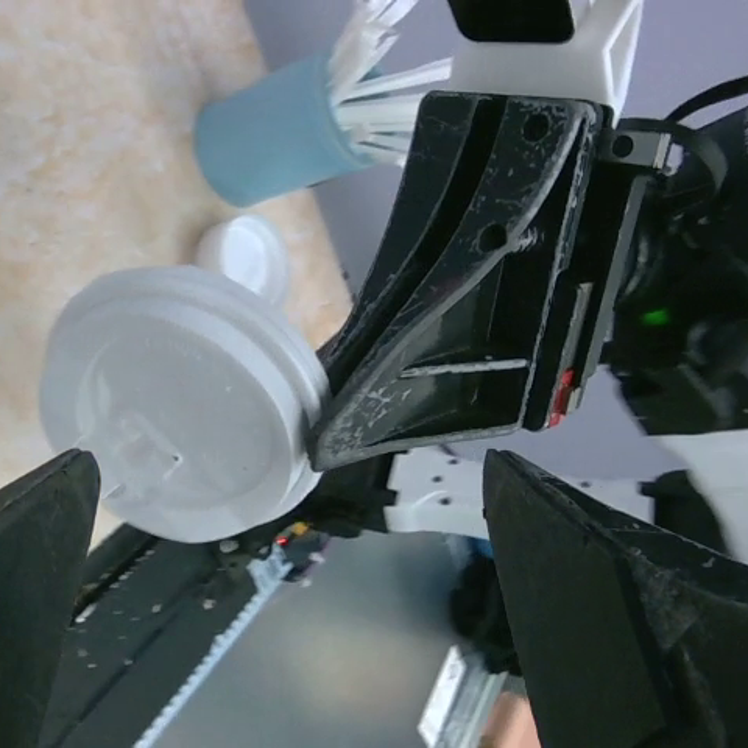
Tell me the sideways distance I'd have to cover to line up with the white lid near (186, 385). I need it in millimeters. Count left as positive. 27
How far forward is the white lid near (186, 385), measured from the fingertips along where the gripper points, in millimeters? 31
